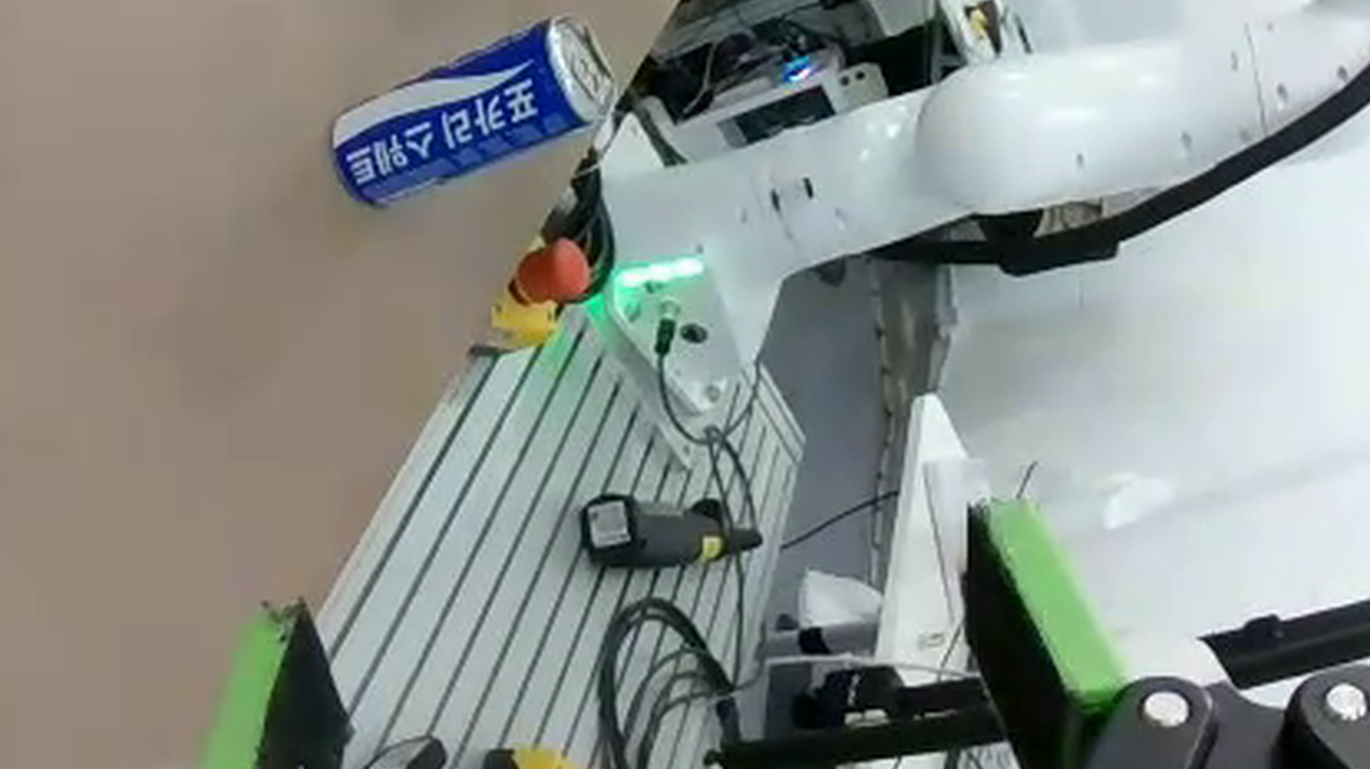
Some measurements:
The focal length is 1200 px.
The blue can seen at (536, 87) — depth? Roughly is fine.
around 53cm
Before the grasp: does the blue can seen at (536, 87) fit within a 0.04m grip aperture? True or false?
false
